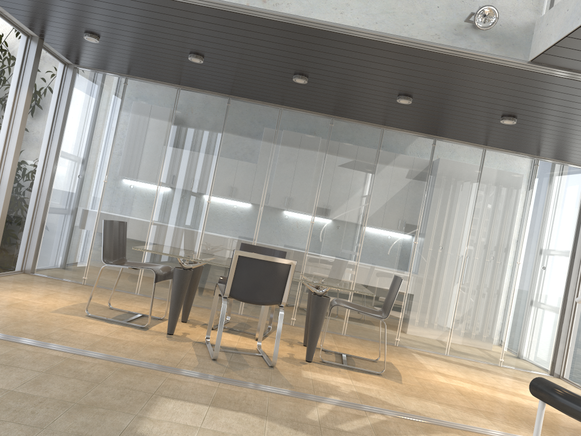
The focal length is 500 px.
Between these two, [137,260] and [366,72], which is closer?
[366,72]

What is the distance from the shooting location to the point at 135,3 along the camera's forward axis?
13.1ft

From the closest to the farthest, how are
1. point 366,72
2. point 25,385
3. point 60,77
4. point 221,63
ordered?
point 25,385 → point 366,72 → point 221,63 → point 60,77

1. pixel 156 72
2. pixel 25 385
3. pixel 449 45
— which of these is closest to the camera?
pixel 25 385

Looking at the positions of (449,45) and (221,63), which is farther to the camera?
(221,63)

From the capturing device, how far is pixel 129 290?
635cm

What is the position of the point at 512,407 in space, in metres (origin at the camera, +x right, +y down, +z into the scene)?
(1.97, 1.69, 4.48)

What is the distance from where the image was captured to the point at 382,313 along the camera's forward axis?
5.11 m

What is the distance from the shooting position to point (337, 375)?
14.4 ft

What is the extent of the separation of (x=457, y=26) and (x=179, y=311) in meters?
3.34

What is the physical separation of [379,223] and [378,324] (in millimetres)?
1266

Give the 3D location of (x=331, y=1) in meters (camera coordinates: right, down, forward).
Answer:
(0.30, -1.58, 3.66)

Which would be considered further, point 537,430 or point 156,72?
point 156,72

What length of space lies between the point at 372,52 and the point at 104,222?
2.88 m

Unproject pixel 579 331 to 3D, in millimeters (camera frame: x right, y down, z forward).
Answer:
(3545, 1398, 6182)

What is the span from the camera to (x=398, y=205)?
6.38 meters

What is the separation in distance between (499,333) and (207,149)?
435 cm

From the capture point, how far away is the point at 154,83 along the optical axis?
21.1ft

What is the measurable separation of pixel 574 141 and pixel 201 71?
4100mm

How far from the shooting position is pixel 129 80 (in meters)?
6.38

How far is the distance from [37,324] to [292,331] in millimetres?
2809

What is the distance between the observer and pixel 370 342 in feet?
20.6

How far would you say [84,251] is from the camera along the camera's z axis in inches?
249
